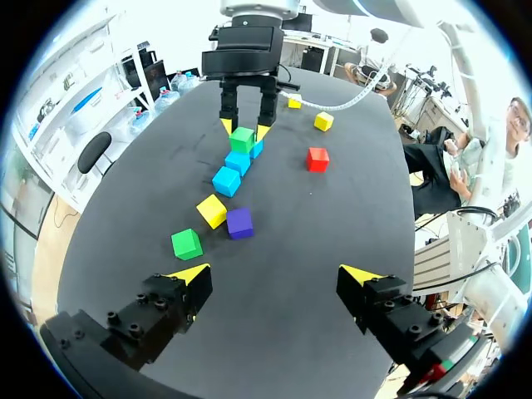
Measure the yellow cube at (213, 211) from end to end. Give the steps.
True size: about 3.9 cm
Opposite edges: (204, 200), (222, 222)
Apparent size = sqrt((222 - 204)^2 + (222 - 200)^2) = 28 px
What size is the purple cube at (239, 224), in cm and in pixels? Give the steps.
True size: about 3.6 cm
Opposite edges: (237, 209), (242, 237)
Apparent size = sqrt((242 - 237)^2 + (237 - 209)^2) = 28 px
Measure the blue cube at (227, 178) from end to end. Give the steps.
True size: about 3.8 cm
Opposite edges: (220, 193), (232, 170)
Apparent size = sqrt((232 - 220)^2 + (193 - 170)^2) = 26 px
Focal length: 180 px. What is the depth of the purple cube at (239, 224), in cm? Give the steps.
Distance = focal length * true size / apparent size = 180 * 3.6 / 28 = 23.1 cm
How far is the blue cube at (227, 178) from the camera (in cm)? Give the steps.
Distance = focal length * true size / apparent size = 180 * 3.8 / 26 = 26.3 cm
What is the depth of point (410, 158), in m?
0.803
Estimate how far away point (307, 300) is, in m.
0.197
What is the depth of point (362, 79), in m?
1.465
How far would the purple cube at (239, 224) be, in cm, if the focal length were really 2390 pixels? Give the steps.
Distance = focal length * true size / apparent size = 2390 * 3.6 / 28 = 307.3 cm
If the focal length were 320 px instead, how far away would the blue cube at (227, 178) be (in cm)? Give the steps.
Distance = focal length * true size / apparent size = 320 * 3.8 / 26 = 46.8 cm
